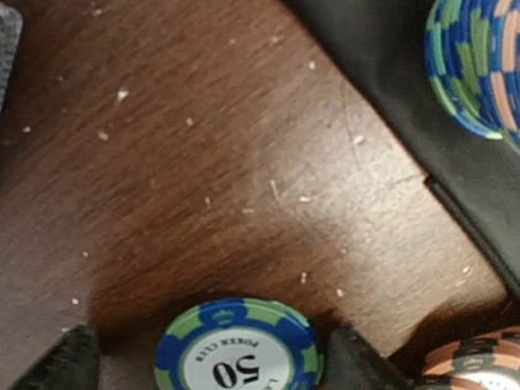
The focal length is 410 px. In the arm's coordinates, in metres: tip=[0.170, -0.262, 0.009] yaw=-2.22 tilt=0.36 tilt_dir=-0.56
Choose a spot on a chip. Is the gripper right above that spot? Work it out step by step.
Chip: at (240, 359)
Spot straight below the gripper: (213, 349)
Offset right in the image ≈ 0.006 m
Offset up in the image ≈ 0.001 m
Image right, in the arm's axes = (cos(yaw), sin(yaw)) = (cos(-2.22), sin(-2.22)) = (-0.605, -0.797)
Image up, in the arm's axes = (-sin(yaw), cos(yaw)) = (0.797, -0.605)
Move = offset right × image right + offset up × image up = 0.006 × (-0.605, -0.797) + 0.001 × (0.797, -0.605) = (-0.003, -0.005) m
Goal = tip + move = (0.170, -0.262) + (-0.003, -0.005) = (0.167, -0.267) m
Distance to move = √((-0.003)² + (-0.005)²) = 0.006 m
Lined up (within 0.02 m)? 0.006 < 0.02, so yes
